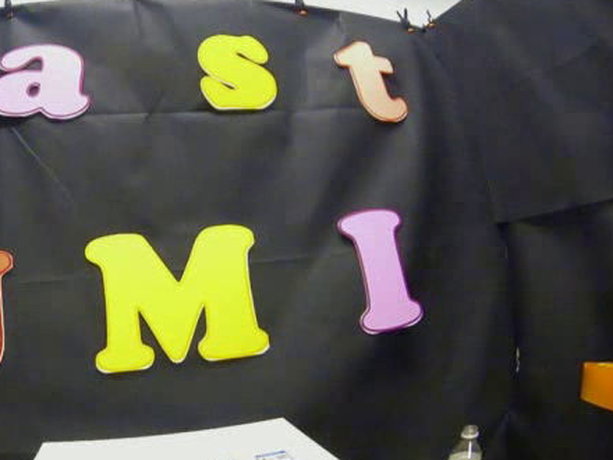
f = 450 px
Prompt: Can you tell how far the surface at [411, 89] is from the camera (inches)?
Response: It's roughly 47.0 in from the lens.

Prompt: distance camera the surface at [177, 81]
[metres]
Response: Its depth is about 0.935 m.

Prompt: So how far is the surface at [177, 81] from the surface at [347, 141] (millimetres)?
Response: About 416 mm.

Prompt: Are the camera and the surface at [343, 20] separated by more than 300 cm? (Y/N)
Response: N

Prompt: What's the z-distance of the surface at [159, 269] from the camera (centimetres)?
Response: Roughly 78.8 cm.

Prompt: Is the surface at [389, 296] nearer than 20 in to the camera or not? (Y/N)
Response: N

